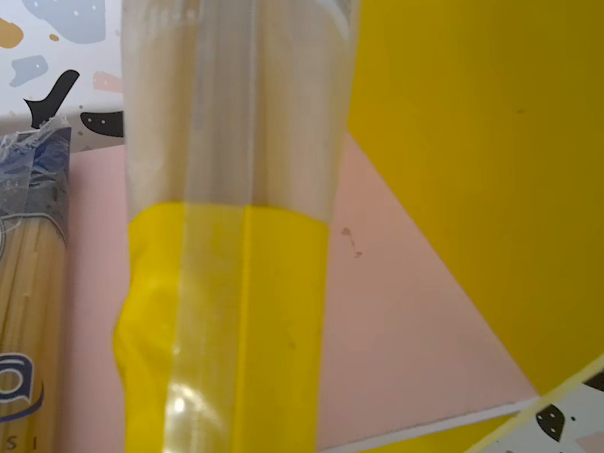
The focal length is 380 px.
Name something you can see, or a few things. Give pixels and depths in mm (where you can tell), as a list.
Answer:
- yellow-ended bag (223, 268)
- yellow side panel (531, 150): 166 mm

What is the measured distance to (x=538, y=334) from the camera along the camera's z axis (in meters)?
0.169

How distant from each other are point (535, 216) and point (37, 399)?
7.46 inches

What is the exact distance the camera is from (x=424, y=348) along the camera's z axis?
0.585ft

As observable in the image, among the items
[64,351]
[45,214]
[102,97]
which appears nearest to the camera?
[64,351]

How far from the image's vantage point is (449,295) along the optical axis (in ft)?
0.655

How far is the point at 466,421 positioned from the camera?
16.4 centimetres

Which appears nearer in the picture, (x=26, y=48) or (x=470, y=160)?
(x=470, y=160)

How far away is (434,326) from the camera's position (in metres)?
0.187

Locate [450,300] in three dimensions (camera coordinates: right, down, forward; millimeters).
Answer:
(66, 33, 198)

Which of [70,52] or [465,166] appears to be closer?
[465,166]

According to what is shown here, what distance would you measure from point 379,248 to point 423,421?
0.264 feet

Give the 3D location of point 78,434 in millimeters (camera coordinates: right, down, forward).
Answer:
(-82, 72, 123)

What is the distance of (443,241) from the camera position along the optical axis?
0.209m

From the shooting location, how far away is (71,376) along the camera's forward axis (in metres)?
0.137

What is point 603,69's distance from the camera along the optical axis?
0.144m

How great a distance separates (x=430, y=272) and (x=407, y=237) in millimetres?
21

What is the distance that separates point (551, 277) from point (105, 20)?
0.306 m
